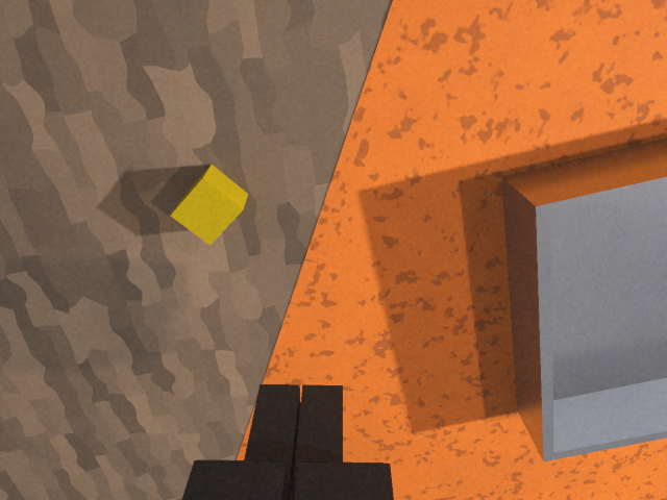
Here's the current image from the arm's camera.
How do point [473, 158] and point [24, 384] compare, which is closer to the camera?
point [473, 158]
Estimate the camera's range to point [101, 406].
about 26.0 centimeters
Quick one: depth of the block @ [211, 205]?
about 18.9 centimeters
